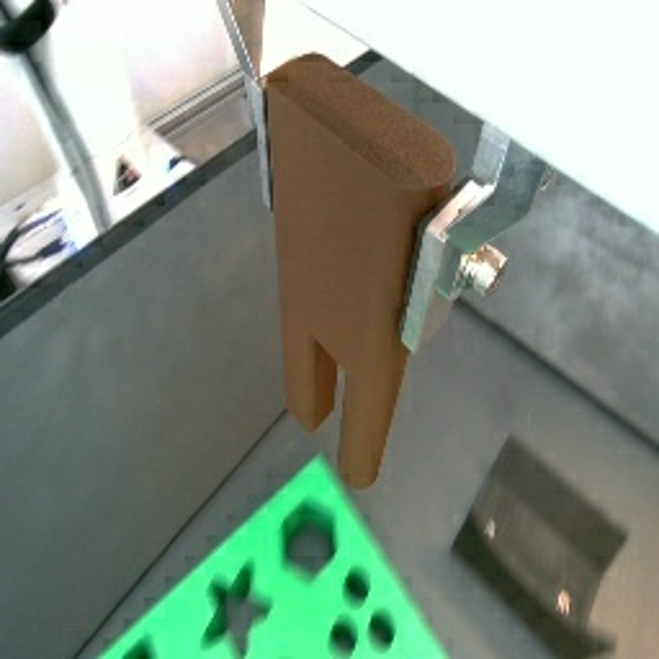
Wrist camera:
- Please determine how far apart pixel (359, 559) and pixel (567, 480) are. (Unit: mm) A rough figure will do.
- 252mm
- I'm trying to tell which is farther from the camera, pixel (359, 559) or pixel (567, 480).
- pixel (567, 480)
- How far off is pixel (214, 119) from whoever took this picture? (Unit: mm) A rough figure will do.
- 844mm
